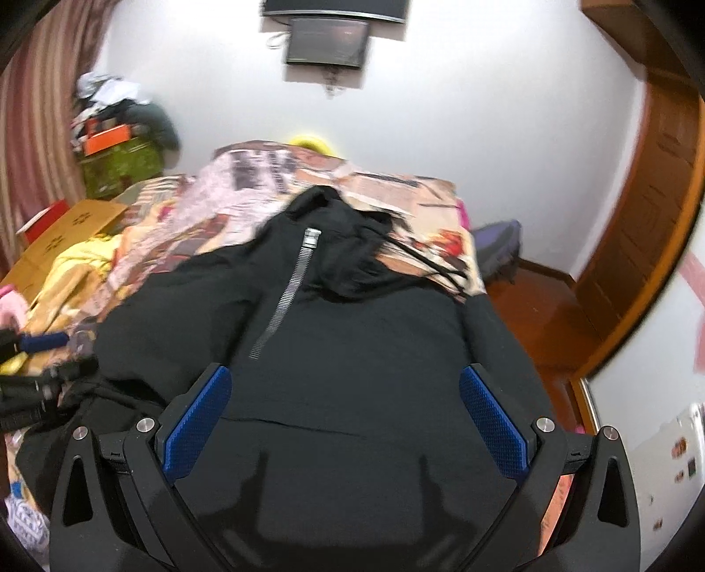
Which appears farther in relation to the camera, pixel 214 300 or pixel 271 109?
pixel 271 109

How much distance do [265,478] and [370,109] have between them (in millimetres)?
1491

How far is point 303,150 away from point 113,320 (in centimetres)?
70.6

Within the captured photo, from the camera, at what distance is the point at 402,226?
0.63m

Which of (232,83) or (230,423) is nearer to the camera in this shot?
(230,423)

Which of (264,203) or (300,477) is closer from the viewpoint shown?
(300,477)

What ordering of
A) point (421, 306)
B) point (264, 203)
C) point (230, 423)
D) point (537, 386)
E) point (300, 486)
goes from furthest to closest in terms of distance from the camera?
1. point (264, 203)
2. point (421, 306)
3. point (537, 386)
4. point (230, 423)
5. point (300, 486)

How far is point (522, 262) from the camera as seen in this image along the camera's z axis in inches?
64.37

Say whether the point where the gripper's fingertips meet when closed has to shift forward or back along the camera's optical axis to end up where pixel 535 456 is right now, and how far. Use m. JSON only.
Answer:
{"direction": "back", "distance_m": 0.077}

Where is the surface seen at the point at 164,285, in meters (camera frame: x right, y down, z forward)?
(-0.256, -0.008, 0.324)

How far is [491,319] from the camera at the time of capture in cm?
26.5

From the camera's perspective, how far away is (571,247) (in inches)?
58.57

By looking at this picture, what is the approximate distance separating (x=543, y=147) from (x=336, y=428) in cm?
177.5

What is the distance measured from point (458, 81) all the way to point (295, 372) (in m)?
1.52

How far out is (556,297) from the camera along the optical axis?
1.46 m

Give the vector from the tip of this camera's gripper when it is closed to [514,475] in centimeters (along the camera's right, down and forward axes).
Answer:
(5.0, 1.9, -7.4)

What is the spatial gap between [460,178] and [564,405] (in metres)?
1.31

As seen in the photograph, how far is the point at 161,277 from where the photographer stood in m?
0.34

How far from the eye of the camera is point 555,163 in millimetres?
1149

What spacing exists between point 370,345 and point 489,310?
0.467 ft

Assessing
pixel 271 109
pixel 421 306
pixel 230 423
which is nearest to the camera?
pixel 230 423

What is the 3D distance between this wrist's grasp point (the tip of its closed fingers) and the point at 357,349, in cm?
12.6

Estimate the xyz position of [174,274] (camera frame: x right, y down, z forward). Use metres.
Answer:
(-0.250, -0.025, 0.342)

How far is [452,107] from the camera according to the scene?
3.589 ft

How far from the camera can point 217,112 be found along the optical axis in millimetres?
1193

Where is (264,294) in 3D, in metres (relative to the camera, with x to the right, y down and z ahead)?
(-0.099, 0.004, 0.323)

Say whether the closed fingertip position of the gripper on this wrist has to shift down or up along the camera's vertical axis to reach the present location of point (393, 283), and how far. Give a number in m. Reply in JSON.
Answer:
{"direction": "up", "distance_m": 0.047}
